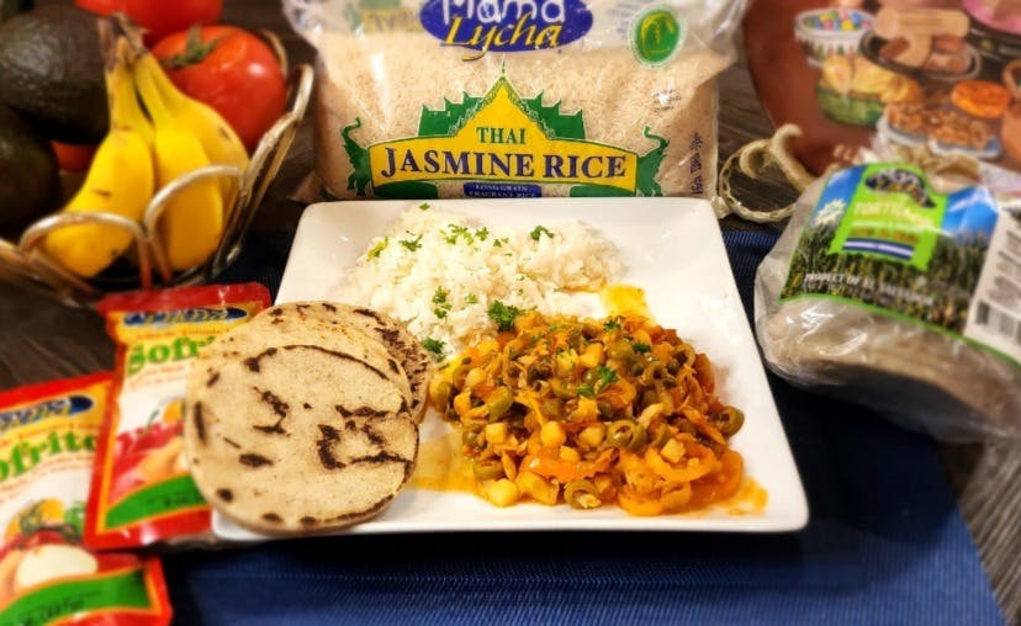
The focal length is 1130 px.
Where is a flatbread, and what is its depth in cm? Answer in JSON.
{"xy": [296, 438], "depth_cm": 59.1}
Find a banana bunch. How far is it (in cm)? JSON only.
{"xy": [152, 169], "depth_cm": 60.6}
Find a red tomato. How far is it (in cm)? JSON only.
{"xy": [228, 77], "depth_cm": 67.1}
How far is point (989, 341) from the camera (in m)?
0.601
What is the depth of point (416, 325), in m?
0.703
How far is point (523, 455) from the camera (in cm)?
61.5
